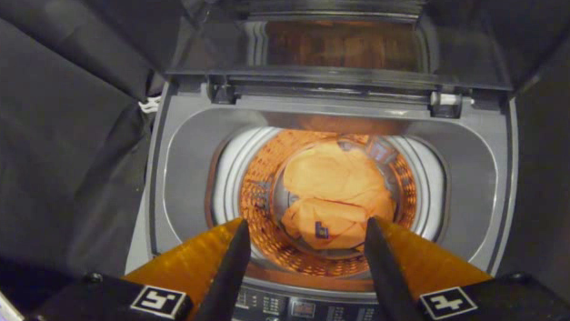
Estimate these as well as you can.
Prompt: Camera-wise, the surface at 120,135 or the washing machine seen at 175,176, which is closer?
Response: the washing machine seen at 175,176

